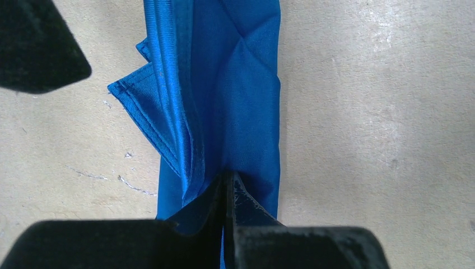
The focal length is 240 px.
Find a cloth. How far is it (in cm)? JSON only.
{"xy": [198, 98], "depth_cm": 13.3}
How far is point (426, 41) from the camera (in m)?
0.12
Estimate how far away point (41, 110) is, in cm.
17.3
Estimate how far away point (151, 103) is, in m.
0.13
